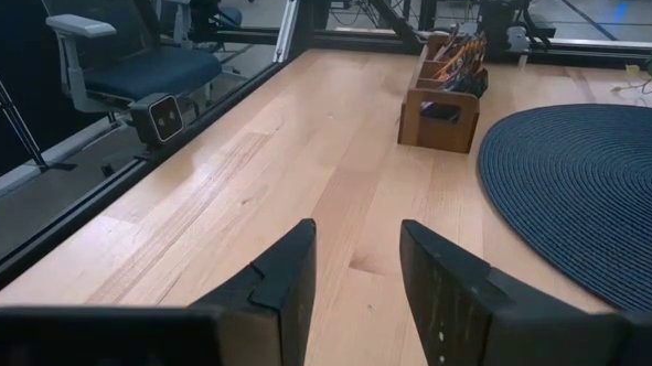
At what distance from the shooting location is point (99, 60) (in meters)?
1.579

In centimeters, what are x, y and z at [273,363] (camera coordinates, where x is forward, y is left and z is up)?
(6.0, 0.9, -3.0)

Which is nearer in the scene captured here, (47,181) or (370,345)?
(370,345)

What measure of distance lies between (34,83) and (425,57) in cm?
211.5

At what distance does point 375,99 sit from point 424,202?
0.781 ft

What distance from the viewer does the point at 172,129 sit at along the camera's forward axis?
1.345ft

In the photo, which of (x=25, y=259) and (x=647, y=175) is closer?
(x=25, y=259)

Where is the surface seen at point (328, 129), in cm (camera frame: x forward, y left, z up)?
(44.7, -0.3, 6.6)

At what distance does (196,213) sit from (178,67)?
1.471m

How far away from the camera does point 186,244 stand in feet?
0.952

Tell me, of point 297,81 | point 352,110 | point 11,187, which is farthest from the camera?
point 11,187

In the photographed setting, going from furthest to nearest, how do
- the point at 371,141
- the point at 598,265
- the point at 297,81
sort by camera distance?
the point at 297,81 → the point at 371,141 → the point at 598,265

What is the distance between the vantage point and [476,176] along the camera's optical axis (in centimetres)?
35.7

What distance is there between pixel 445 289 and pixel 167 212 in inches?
11.83

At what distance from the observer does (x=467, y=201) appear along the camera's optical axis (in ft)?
1.071

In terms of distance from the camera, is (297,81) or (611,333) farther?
(297,81)

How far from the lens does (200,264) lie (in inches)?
10.76

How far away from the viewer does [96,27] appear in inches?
47.08

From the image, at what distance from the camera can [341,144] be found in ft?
1.361

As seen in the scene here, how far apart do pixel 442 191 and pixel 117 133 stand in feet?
7.815

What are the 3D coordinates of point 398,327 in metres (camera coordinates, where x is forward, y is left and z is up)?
(0.225, -0.046, -0.092)

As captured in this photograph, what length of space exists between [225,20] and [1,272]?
70.0 centimetres

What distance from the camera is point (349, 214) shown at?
316 millimetres
